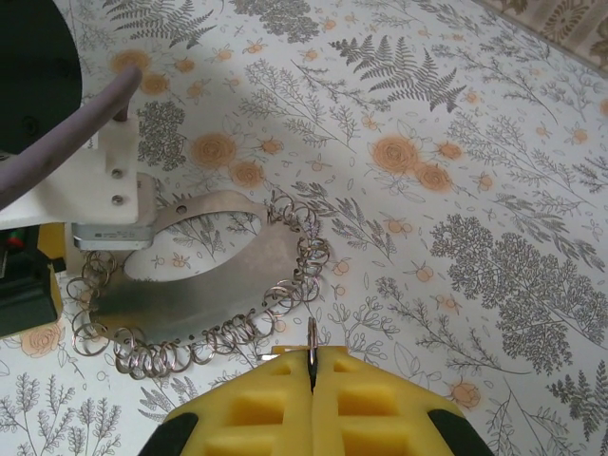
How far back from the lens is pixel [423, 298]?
The camera is 29.7 centimetres from pixel [423, 298].
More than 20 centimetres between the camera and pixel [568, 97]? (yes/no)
yes
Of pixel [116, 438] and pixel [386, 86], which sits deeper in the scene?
Probably pixel [386, 86].
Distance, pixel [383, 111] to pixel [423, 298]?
Just about 19.5 centimetres.
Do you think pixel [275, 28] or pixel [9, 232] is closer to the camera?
Pixel [9, 232] is closer to the camera.
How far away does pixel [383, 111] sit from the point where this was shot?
Approximately 38.0 centimetres.
